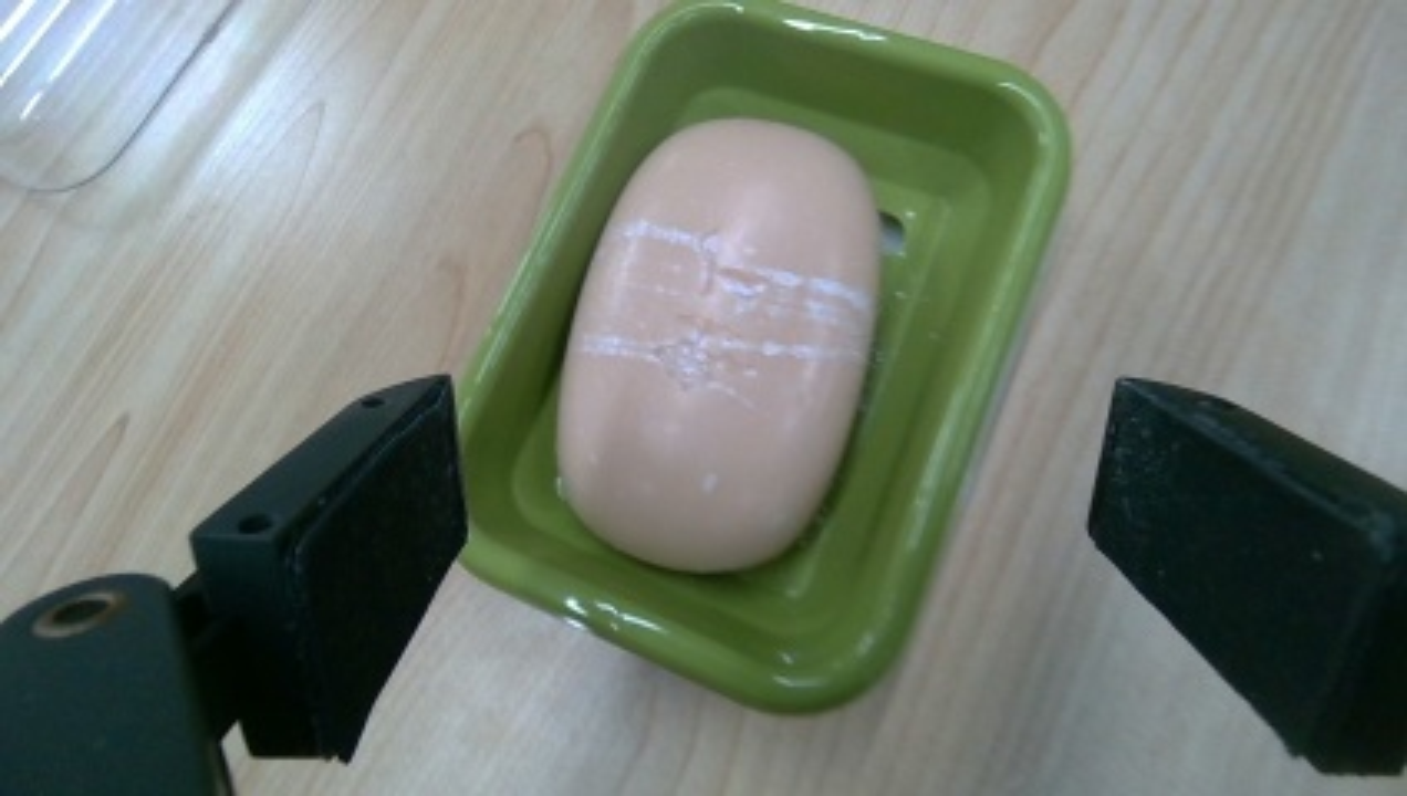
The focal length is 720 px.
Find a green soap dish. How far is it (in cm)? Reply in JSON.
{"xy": [977, 200], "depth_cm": 15.5}
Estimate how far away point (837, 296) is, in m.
0.134
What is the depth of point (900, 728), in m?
0.147
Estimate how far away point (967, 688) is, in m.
0.147
